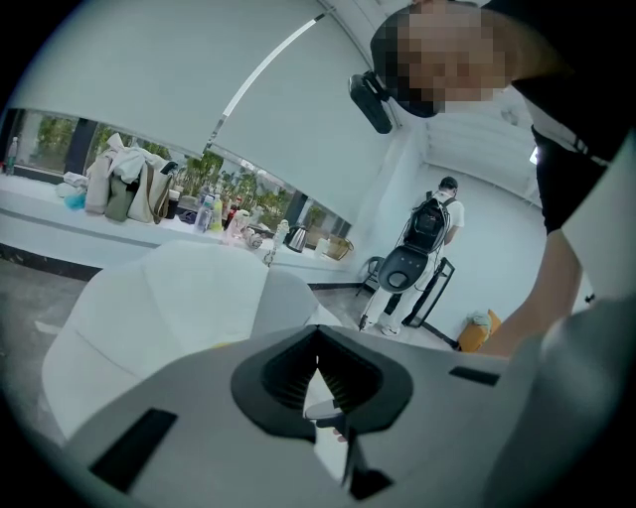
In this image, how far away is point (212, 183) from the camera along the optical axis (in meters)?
0.788

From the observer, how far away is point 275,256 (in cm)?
118.5

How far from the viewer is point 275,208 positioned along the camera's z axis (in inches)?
46.36

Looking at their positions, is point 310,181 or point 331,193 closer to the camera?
point 310,181

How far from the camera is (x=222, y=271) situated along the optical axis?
1.603 feet

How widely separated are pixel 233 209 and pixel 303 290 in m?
0.782

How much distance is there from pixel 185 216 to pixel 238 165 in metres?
0.506

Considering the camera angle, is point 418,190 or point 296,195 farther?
point 418,190

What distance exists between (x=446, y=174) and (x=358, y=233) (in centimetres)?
197.2

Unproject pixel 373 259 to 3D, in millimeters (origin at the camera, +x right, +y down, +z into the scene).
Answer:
(908, 100, 2394)

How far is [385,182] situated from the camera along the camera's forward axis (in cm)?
179.9

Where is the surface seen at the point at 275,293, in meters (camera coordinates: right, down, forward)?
(-0.175, 0.164, 0.593)

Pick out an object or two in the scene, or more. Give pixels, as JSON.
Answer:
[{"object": "backpack", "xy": [433, 223]}]

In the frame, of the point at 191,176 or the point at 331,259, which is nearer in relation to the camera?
the point at 191,176

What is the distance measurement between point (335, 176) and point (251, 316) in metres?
1.357

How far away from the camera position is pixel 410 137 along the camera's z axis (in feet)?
4.818

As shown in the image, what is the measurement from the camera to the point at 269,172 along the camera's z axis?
0.954 metres

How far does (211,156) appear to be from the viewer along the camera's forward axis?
692 mm
